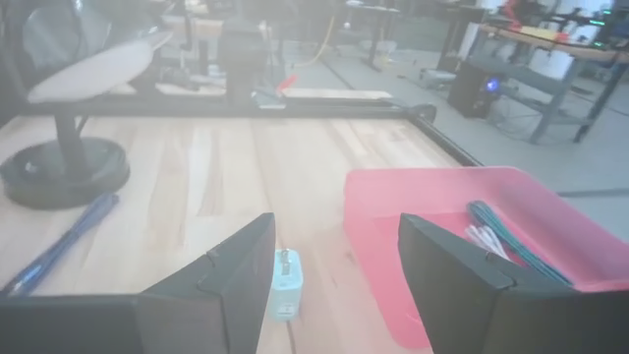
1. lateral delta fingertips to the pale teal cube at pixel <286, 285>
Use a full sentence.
Laterally, the pale teal cube at pixel <286, 285> lies away from the gripper tips by 32 millimeters to the left.
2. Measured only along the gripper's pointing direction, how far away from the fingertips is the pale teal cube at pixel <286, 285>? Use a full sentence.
The axial distance from the jaws to the pale teal cube at pixel <286, 285> is 113 millimeters.
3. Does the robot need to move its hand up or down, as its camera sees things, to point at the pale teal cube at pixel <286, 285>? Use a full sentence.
In the wrist camera frame, the gripper points at the pale teal cube at pixel <286, 285> by going down.
